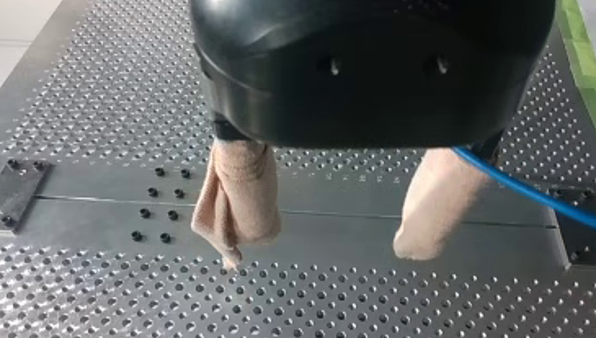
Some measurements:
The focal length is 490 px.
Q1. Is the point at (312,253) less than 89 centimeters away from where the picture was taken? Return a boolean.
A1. True

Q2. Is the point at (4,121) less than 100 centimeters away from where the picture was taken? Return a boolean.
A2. True

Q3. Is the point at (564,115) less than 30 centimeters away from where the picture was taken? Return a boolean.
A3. False

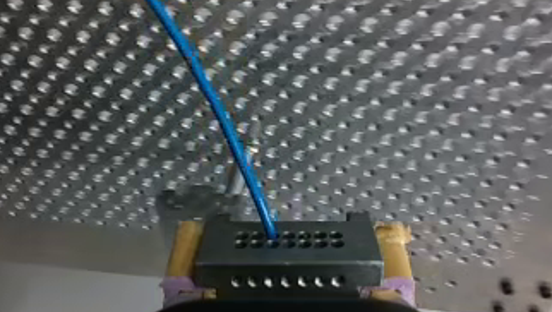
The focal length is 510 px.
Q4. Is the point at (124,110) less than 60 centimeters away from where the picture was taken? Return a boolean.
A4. True

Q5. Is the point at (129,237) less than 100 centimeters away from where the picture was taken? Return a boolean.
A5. True

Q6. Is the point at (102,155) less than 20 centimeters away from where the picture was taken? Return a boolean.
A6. False

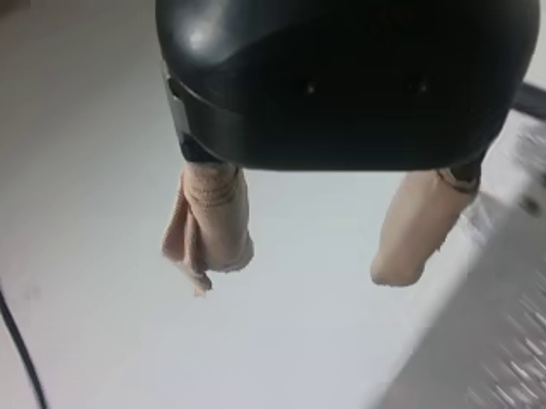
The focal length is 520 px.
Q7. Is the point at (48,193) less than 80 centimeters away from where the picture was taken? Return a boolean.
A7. True

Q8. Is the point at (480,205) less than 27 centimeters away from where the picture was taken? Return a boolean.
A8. False

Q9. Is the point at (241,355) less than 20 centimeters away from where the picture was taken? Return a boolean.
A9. False

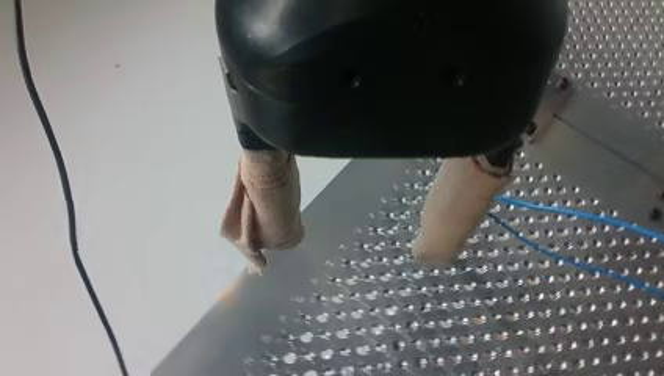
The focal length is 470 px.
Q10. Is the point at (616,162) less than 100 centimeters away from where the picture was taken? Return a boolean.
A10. True

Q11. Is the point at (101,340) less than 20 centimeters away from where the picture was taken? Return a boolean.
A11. False

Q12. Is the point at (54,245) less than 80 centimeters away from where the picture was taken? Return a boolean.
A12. True

